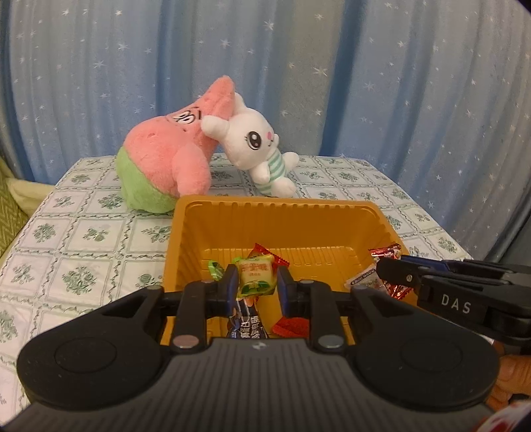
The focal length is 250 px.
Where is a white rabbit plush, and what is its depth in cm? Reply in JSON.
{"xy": [249, 141], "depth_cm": 35.7}
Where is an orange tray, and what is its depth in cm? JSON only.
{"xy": [325, 240], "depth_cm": 33.4}
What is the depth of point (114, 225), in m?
0.323
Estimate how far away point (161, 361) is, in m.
0.050
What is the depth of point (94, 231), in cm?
30.5
